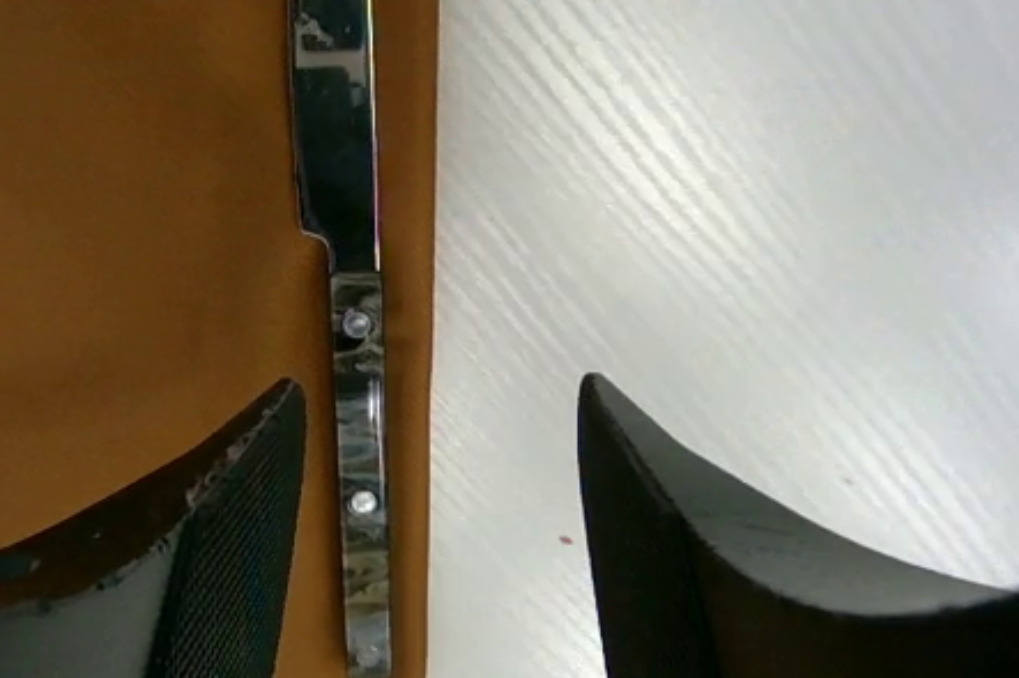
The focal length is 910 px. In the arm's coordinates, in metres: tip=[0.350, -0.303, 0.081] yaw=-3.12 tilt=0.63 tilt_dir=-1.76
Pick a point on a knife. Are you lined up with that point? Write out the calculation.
Knife: at (334, 136)
Going straight down, the gripper lands at: (393, 274)
Gap right in the image ≈ -0.012 m
Gap up in the image ≈ 0.032 m
Image right, in the arm's axes = (cos(yaw), sin(yaw)) = (cos(-3.12), sin(-3.12)) = (-1.000, -0.022)
Image up, in the arm's axes = (-sin(yaw), cos(yaw)) = (0.022, -1.000)
Move = gap right * image right + gap up * image up = -0.012 * (-1.000, -0.022) + 0.032 * (0.022, -1.000) = (0.013, -0.032) m
Target = tip + move = (0.350, -0.303) + (0.013, -0.032) = (0.363, -0.335) m
Length of the move = sqrt(0.013^2 + (-0.032)^2) = 0.035 m
Lined up (within 0.02 m)? 0.035 >= 0.02, so no
